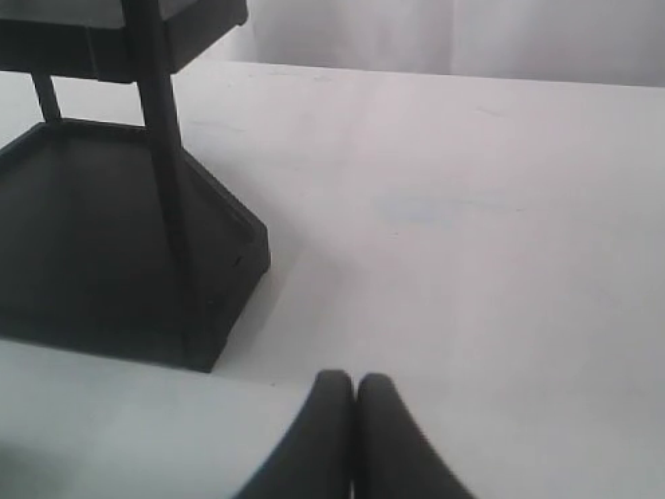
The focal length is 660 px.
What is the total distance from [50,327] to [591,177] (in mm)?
363

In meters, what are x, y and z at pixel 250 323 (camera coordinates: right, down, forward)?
(-0.045, 0.040, 0.360)

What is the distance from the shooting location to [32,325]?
1.153ft

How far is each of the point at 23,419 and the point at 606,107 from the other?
493mm

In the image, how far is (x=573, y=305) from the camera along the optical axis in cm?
35.8

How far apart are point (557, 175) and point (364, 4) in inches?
11.57

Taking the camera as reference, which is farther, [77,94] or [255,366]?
[77,94]

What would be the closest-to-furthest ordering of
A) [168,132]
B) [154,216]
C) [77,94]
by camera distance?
[168,132] → [154,216] → [77,94]

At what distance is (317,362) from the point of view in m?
0.333

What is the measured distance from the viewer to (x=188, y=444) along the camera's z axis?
0.973 ft

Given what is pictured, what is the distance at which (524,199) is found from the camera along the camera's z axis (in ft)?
1.476

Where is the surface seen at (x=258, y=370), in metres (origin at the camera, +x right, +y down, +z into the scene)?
(-0.037, 0.060, 0.331)

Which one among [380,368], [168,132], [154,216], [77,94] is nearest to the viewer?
[168,132]

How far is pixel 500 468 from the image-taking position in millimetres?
276

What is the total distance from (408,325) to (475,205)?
0.425ft

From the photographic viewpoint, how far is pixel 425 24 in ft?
2.129

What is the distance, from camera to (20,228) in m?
0.414

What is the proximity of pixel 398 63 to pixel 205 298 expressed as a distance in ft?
1.407

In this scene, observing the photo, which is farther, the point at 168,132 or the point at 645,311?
the point at 645,311

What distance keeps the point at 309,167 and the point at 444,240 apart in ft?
0.453

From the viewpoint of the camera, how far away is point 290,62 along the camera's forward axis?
0.708 metres

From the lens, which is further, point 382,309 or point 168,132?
point 382,309

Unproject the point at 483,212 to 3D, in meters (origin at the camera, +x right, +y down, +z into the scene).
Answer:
(0.101, -0.025, 0.439)
